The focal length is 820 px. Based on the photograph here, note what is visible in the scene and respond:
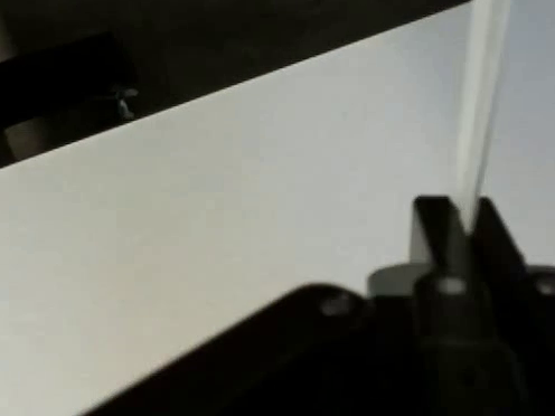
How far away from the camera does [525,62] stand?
34.0cm

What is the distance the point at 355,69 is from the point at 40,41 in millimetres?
950

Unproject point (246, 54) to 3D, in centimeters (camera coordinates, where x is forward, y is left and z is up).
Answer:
(122.2, 4.6, 23.1)

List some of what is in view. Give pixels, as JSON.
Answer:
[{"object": "straw", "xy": [491, 27]}]

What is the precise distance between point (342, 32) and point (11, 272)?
1.01 meters

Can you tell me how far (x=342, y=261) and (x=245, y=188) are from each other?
0.153ft

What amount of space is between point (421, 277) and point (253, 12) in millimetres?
1144

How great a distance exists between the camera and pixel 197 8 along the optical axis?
1223 mm

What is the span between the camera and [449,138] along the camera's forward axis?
32.9 centimetres

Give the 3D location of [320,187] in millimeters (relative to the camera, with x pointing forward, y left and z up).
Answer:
(319, -17, 8)

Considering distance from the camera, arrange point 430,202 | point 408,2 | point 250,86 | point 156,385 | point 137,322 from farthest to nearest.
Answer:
point 408,2 → point 250,86 → point 137,322 → point 430,202 → point 156,385

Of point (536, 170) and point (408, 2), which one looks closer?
point (536, 170)

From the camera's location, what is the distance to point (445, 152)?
0.33 metres

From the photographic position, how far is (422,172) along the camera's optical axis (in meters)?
0.33

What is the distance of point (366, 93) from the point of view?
0.33 metres

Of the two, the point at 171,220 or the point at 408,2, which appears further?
the point at 408,2

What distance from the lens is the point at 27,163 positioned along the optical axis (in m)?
0.31

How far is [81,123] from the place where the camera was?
115.4 centimetres
